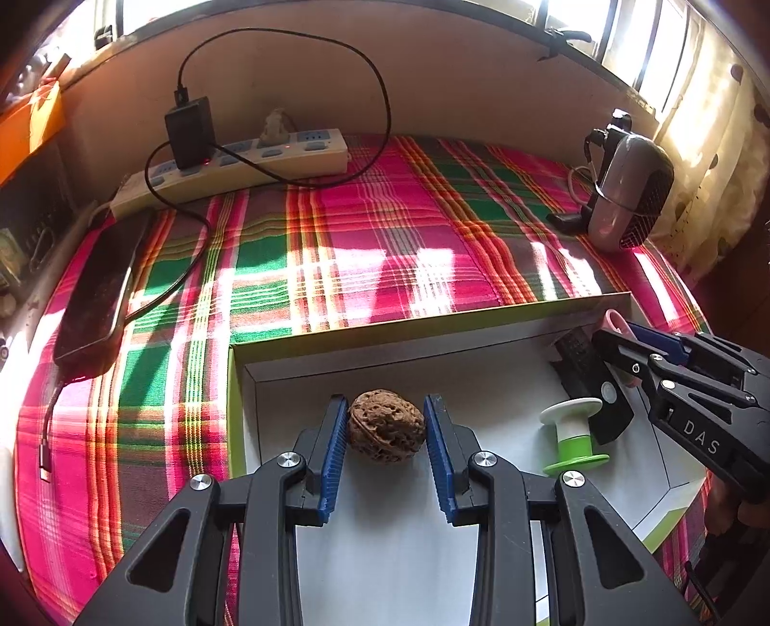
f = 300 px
Sorting items by how far they are from the camera, farthest first, does the power strip come after the walnut?
1: no 2: yes
1
If the photo is cropped starting at the lower edge, would the walnut be removed before the power strip?
1: yes 2: no
1
Discarding the one that sits higher in the picture, which of the walnut or the power strip is kept?
1: the power strip 2: the walnut
2
